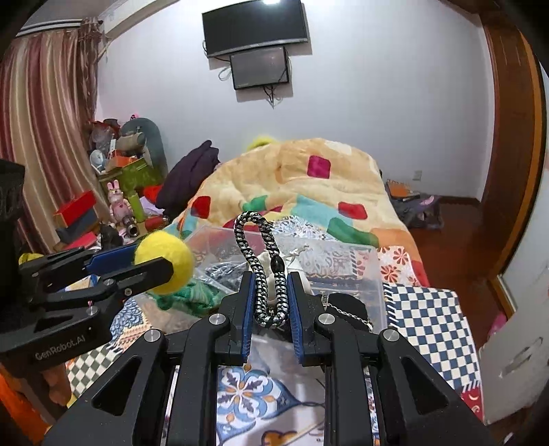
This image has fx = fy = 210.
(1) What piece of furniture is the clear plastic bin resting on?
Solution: A bed.
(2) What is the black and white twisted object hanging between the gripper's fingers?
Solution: It is a piece of braided rope.
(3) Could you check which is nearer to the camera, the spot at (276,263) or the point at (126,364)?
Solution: the point at (126,364)
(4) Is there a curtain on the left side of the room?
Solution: Yes, there is.
